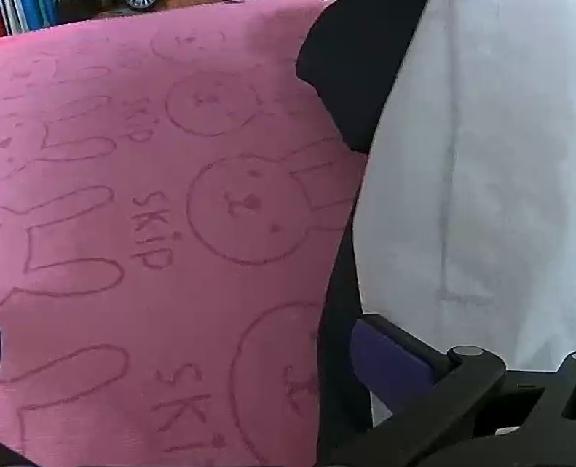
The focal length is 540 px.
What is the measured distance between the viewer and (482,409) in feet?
0.289

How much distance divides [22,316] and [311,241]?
0.404ft

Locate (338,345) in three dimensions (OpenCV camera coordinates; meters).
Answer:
(0.017, 0.037, 0.180)

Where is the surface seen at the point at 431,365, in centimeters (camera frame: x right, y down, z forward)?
(2.9, 2.6, 10.4)

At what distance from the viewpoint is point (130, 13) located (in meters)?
0.446

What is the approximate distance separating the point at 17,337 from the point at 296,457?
114 mm

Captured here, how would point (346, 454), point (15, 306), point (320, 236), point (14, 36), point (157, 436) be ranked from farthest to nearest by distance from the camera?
point (14, 36) → point (320, 236) → point (15, 306) → point (157, 436) → point (346, 454)

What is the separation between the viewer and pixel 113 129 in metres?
0.295

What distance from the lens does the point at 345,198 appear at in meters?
0.251

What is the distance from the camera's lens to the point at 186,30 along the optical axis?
1.310 ft

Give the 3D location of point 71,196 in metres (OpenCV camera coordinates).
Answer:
(-0.105, -0.018, 0.251)

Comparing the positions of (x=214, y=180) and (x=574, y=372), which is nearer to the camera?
(x=574, y=372)

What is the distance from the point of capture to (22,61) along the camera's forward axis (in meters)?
0.373

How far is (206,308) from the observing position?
0.204 m

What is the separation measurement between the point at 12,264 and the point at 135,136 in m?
0.107

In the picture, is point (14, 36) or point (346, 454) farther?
point (14, 36)

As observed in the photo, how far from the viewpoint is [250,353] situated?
7.47 inches

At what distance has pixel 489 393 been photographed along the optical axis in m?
0.088

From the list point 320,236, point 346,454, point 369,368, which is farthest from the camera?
point 320,236

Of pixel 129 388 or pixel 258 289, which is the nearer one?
pixel 129 388

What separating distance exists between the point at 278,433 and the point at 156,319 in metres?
0.065

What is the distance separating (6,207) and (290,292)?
0.487 feet

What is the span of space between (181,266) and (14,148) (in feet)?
0.473
